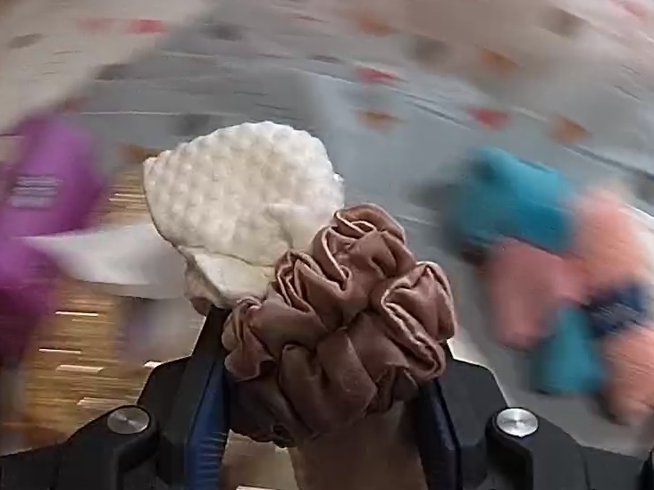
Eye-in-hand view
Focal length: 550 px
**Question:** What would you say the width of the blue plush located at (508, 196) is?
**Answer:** Approximately 4.6 centimetres.

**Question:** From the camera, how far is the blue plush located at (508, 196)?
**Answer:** Approximately 28.8 centimetres.

